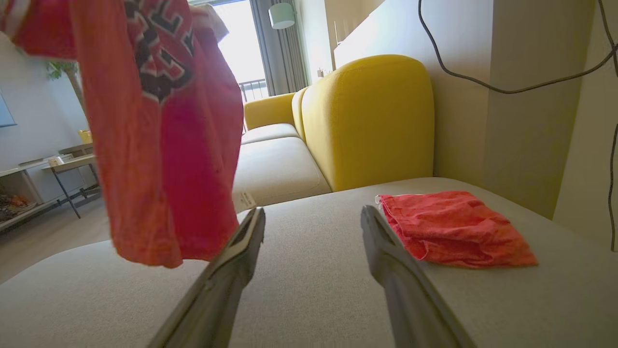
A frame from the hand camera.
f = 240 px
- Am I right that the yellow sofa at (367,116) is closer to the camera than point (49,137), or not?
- Yes
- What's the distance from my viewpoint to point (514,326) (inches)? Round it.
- 9 in
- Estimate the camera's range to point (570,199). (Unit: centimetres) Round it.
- 55 cm
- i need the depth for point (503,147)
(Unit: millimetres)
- 539 mm
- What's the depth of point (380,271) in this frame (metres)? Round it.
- 0.08 m
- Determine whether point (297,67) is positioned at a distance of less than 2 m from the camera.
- No
